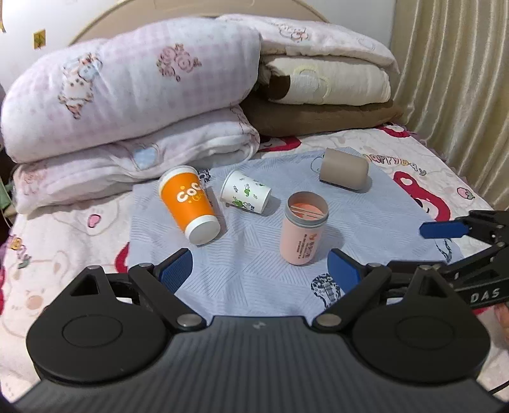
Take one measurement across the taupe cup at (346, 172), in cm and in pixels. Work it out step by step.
Real size ≈ 8.1 cm
Edges: (342, 189), (351, 153)
Apparent size = √((351 − 342)² + (189 − 153)²) = 37 px
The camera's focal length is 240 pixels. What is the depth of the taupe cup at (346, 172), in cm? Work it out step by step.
Depth = focal length × real size / apparent size = 240 × 8.1 / 37 = 52.5 cm
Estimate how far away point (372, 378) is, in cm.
3.6
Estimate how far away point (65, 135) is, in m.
0.338
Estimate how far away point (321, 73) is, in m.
0.601
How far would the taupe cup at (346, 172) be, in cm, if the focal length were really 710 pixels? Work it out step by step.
Depth = focal length × real size / apparent size = 710 × 8.1 / 37 = 155.4 cm
